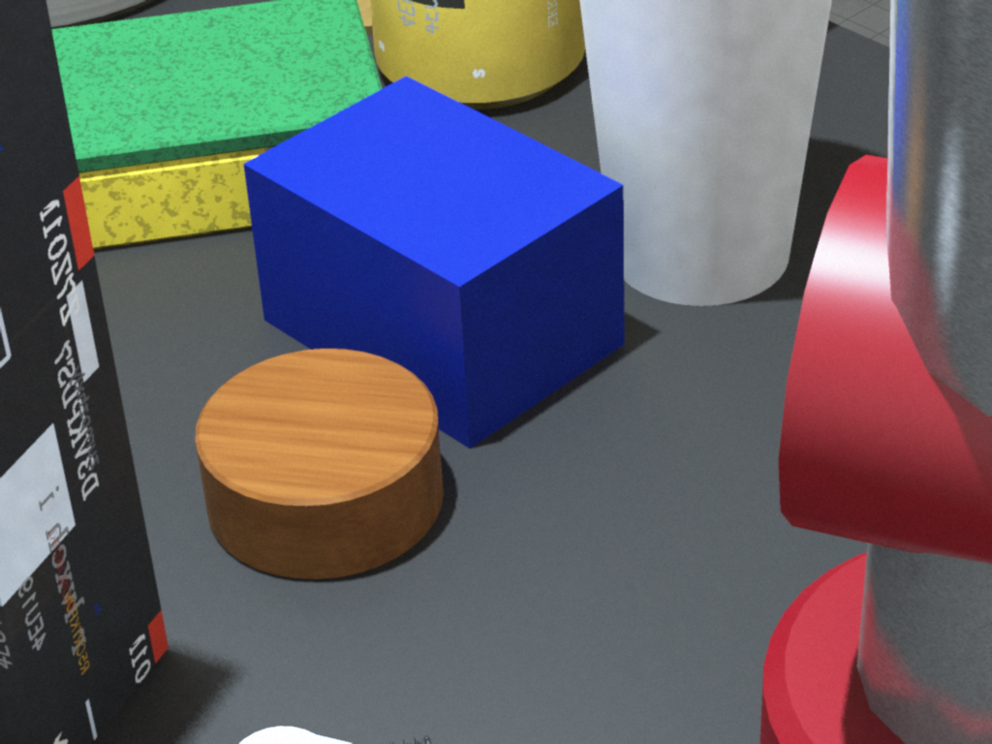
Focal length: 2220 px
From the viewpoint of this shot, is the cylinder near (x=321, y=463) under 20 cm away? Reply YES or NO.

NO.

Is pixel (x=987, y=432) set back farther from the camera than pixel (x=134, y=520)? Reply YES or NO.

NO.

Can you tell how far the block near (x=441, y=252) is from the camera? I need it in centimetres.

From the look of it, the block near (x=441, y=252) is 51.3 cm from the camera.

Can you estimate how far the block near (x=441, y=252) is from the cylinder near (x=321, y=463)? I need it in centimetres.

The 3D distance between the cylinder near (x=321, y=463) and the block near (x=441, y=252) comes to 5.8 cm.

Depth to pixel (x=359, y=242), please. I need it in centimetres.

In camera coordinates, pixel (x=359, y=242) has a depth of 52.4 cm.

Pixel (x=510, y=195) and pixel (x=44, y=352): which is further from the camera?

Looking at pixel (x=510, y=195) and pixel (x=44, y=352), the one further back is pixel (x=510, y=195).

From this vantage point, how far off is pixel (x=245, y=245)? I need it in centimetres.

The distance between the camera and pixel (x=245, y=245) comes out to 60.3 cm.

